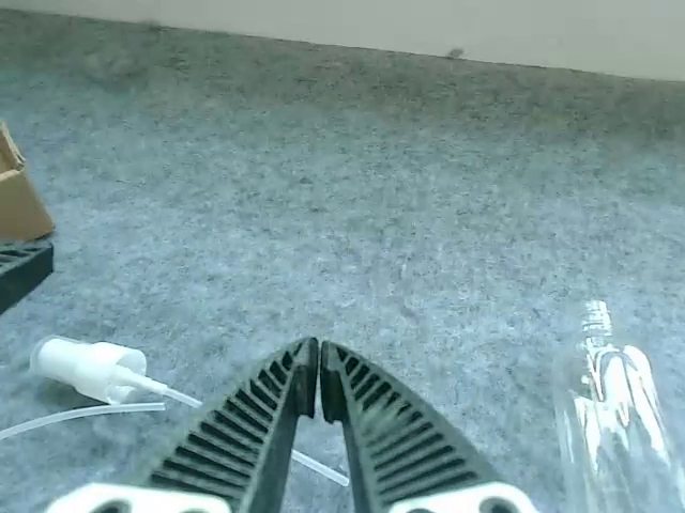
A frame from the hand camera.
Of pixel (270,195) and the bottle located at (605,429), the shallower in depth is the bottle located at (605,429).
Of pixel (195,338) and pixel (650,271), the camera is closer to pixel (195,338).
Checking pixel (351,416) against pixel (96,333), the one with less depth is pixel (351,416).
